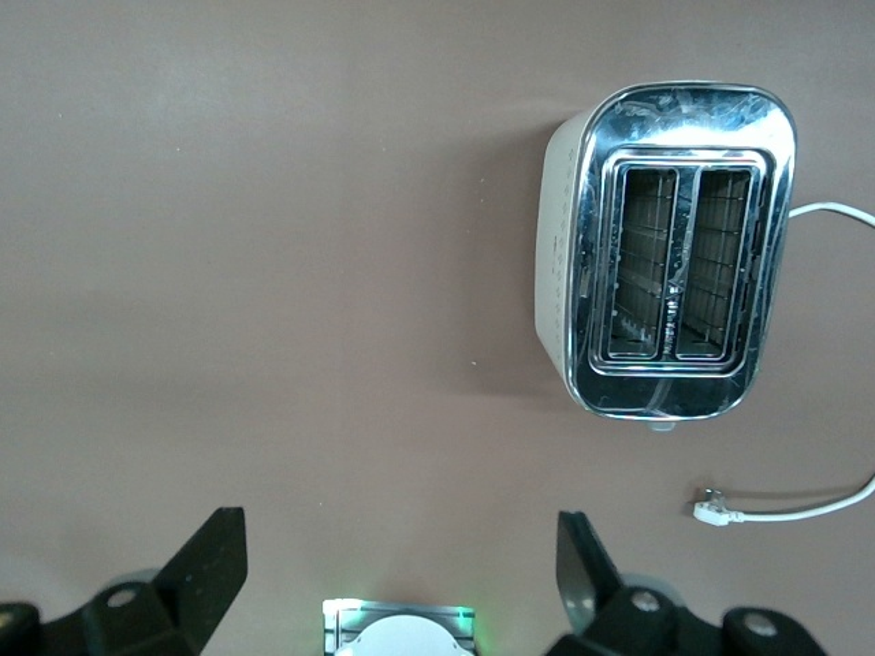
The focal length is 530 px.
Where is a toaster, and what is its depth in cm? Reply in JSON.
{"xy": [669, 248], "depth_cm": 37.9}
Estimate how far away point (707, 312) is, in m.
0.421
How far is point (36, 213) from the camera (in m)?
0.551
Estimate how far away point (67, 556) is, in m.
0.661
